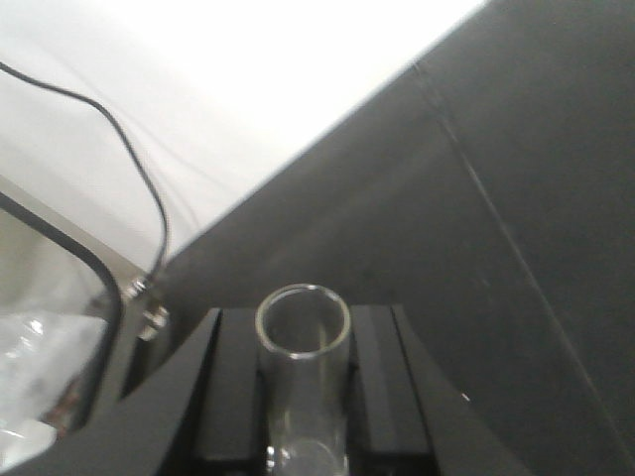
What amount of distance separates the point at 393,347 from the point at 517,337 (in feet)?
0.681

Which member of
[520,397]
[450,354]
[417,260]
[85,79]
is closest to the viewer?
[520,397]

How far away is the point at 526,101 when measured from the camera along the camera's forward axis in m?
0.408

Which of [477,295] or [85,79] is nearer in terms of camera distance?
[477,295]

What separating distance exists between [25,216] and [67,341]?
14.2 centimetres

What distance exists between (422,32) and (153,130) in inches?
13.66

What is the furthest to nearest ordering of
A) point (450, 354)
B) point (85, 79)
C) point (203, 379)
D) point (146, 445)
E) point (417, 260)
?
point (85, 79) → point (417, 260) → point (450, 354) → point (203, 379) → point (146, 445)

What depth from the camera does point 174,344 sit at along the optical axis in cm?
54.8

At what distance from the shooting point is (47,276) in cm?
54.5

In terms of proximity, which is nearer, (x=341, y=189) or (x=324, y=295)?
(x=324, y=295)

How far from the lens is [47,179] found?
2.198 ft

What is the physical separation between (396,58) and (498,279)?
1.133 feet

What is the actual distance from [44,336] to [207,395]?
0.514m

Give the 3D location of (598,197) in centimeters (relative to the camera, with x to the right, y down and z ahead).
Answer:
(17.2, -1.1, 29.8)

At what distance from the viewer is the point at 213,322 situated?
0.344 feet

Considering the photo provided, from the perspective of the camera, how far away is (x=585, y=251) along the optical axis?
0.282m

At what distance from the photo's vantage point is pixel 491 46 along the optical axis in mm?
507

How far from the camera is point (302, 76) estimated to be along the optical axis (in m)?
0.587

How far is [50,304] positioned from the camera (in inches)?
21.25

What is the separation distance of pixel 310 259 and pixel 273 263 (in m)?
0.062

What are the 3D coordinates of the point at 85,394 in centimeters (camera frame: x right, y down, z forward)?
(-20.7, 16.4, 45.3)

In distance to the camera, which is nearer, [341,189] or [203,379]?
[203,379]

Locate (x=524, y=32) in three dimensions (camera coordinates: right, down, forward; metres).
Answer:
(0.205, -0.178, 0.482)
